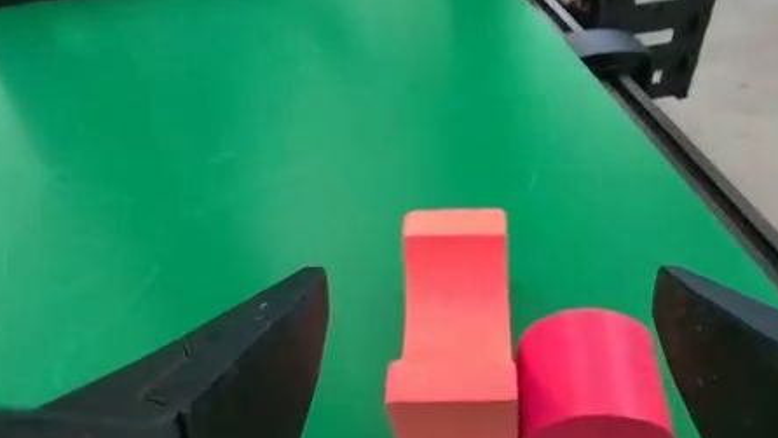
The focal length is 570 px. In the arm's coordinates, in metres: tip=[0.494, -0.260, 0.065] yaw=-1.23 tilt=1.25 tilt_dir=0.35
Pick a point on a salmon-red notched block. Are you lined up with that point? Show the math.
Salmon-red notched block: at (454, 330)
Going straight down, the gripper lands at: (490, 393)
Error right in the image ≈ -0.008 m
Error up in the image ≈ 0.020 m
Image right, in the arm's axes = (cos(yaw), sin(yaw)) = (cos(-1.23), sin(-1.23)) = (0.334, -0.942)
Image up, in the arm's axes = (-sin(yaw), cos(yaw)) = (0.942, 0.334)
Move = error right × image right + error up × image up = -0.008 × (0.334, -0.942) + 0.020 × (0.942, 0.334) = (0.016, 0.014) m
Target = tip + move = (0.494, -0.260) + (0.016, 0.014) = (0.510, -0.246) m
Distance to move = √(0.016² + 0.014²) = 0.021 m
Lined up (within 0.02 m)? 0.021 ≥ 0.02, so no
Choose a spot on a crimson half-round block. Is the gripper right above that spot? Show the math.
Crimson half-round block: at (592, 386)
Going straight down, the gripper lands at: (490, 393)
Error right in the image ≈ 0.025 m
Error up in the image ≈ 0.004 m
Image right, in the arm's axes = (cos(yaw), sin(yaw)) = (cos(-1.23), sin(-1.23)) = (0.334, -0.942)
Image up, in the arm's axes = (-sin(yaw), cos(yaw)) = (0.942, 0.334)
Move = error right × image right + error up × image up = 0.025 × (0.334, -0.942) + 0.004 × (0.942, 0.334) = (0.012, -0.022) m
Target = tip + move = (0.494, -0.260) + (0.012, -0.022) = (0.506, -0.282) m
Distance to move = √(0.012² + (-0.022)²) = 0.025 m
Lined up (within 0.02 m)? 0.025 ≥ 0.02, so no
